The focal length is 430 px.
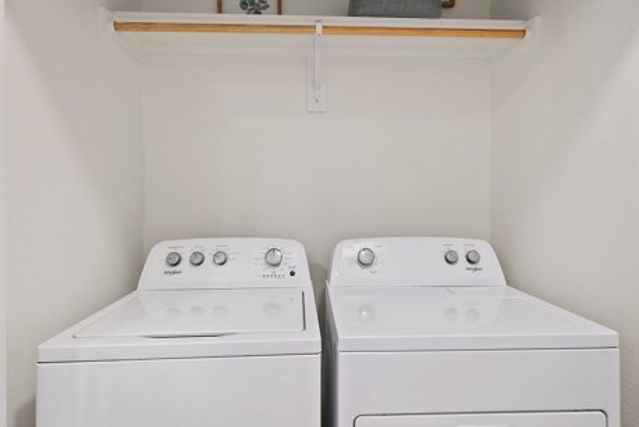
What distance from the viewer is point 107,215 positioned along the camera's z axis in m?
1.45

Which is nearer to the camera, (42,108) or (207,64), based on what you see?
(42,108)

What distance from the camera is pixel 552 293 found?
1383mm

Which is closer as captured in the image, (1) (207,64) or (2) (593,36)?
(2) (593,36)

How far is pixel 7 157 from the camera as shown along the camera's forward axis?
95 centimetres

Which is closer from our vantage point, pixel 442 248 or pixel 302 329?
pixel 302 329

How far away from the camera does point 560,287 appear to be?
52.7 inches

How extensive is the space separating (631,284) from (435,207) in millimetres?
822

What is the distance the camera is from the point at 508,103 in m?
1.65

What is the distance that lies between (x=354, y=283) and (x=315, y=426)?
63cm

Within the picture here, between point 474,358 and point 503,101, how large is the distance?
3.61 ft

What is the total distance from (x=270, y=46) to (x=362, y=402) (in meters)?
1.31

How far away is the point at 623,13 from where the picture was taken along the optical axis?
1063mm

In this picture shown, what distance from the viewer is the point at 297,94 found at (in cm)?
174

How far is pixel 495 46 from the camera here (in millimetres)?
1641

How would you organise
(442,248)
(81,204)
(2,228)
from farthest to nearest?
(442,248) → (81,204) → (2,228)

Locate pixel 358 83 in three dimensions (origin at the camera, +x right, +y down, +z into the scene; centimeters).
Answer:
(16, -53, 176)

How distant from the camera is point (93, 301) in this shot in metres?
1.35

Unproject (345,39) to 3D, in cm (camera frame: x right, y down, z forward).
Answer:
(10, -64, 157)

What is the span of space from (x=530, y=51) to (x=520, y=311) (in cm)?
90

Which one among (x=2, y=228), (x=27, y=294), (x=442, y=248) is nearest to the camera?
(x=2, y=228)

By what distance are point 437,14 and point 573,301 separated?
3.44 ft

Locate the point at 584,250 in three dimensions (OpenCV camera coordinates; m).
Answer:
(0.76, 0.10, 1.23)
